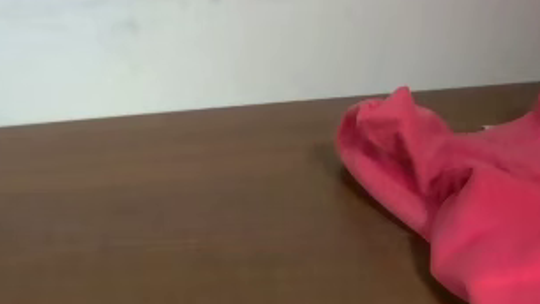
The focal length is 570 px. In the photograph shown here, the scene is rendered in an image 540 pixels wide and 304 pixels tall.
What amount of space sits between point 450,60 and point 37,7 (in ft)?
1.446

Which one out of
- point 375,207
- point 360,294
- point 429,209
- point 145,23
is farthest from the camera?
point 145,23

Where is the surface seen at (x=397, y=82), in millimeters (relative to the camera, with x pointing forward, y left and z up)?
(652, -137, 75)

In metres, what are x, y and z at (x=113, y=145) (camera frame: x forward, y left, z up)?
(0.561, 0.157, 0.006)

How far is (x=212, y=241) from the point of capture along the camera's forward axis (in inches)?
16.31

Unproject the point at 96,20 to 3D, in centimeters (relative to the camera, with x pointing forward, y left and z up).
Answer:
(58.0, 18.1, 13.6)

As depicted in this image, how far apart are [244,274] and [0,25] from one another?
1.273 feet

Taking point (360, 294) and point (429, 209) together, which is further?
point (429, 209)

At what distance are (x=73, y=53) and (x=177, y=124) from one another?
13.5 centimetres

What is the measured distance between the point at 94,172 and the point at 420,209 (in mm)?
284

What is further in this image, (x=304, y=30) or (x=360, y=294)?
(x=304, y=30)

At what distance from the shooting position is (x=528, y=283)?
13.20 inches

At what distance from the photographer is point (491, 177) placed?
380 mm

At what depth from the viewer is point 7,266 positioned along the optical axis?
392 millimetres

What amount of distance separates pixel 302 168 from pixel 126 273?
0.615ft

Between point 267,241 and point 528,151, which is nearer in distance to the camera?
point 267,241

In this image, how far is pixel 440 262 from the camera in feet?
1.170

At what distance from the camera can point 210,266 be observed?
389 mm

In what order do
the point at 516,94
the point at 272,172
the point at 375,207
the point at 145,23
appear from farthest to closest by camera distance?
the point at 516,94
the point at 145,23
the point at 272,172
the point at 375,207

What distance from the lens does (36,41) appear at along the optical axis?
0.581m

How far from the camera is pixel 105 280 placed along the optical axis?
37.7cm

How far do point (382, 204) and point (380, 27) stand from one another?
24.3 centimetres

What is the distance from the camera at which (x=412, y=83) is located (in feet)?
2.149
